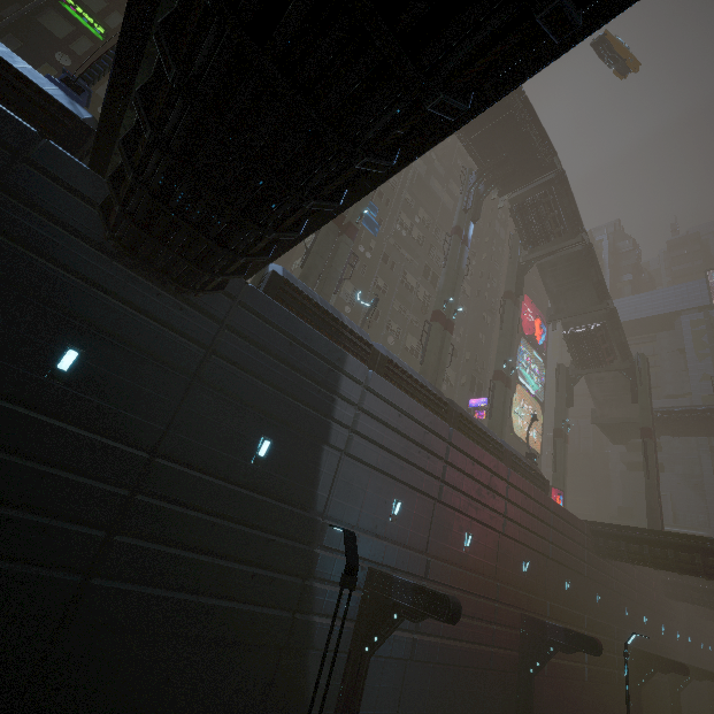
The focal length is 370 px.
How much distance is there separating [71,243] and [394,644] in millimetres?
16627

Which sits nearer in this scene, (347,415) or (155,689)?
(155,689)

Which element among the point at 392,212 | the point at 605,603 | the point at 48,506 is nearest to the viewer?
the point at 48,506

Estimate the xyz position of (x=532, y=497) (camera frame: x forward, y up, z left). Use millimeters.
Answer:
(22863, -8672, -10901)

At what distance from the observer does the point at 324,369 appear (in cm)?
1368

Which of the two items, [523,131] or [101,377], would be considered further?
[523,131]

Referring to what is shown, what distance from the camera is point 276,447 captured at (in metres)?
12.1

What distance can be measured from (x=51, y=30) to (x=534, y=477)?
3742cm

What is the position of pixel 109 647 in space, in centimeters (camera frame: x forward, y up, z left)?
(844, -669, 569)

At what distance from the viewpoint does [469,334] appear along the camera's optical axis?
137 feet

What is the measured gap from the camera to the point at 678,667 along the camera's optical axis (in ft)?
87.6

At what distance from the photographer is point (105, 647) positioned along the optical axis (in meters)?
8.38

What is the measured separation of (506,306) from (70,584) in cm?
3558

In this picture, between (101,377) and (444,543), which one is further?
(444,543)

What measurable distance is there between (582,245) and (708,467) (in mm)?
32752

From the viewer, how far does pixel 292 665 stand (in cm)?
1122

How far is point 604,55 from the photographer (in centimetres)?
3102

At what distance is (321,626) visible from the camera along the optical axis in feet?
38.9

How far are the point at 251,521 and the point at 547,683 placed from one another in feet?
71.4

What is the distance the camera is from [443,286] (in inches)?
1117

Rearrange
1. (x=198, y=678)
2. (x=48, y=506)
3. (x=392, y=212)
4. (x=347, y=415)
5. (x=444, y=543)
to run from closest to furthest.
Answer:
(x=48, y=506) → (x=198, y=678) → (x=347, y=415) → (x=444, y=543) → (x=392, y=212)

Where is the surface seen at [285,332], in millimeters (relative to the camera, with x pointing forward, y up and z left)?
(12879, 860, 2501)

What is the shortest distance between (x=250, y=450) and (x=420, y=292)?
97.9ft
